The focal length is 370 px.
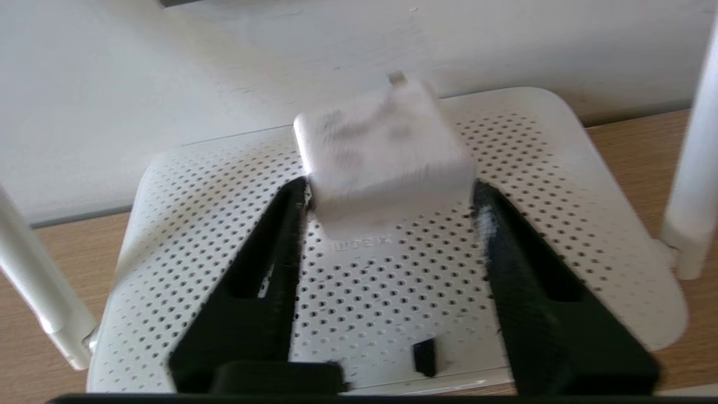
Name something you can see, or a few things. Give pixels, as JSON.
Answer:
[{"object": "white cube adapter", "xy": [387, 151]}, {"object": "white router", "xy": [197, 224]}]

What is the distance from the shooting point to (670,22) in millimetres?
198

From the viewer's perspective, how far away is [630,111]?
0.243 meters

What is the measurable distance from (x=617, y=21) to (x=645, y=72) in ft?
0.147

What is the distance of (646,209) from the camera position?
0.632 feet

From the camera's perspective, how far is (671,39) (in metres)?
0.205

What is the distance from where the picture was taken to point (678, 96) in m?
0.238

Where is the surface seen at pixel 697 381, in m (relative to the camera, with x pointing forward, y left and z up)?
(0.147, -0.137, -0.071)

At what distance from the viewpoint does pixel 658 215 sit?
0.627 feet

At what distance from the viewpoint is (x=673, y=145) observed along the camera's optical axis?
21.2 centimetres

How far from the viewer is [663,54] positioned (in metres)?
0.212

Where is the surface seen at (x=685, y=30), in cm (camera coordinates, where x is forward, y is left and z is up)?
(20.2, -18.2, 9.9)
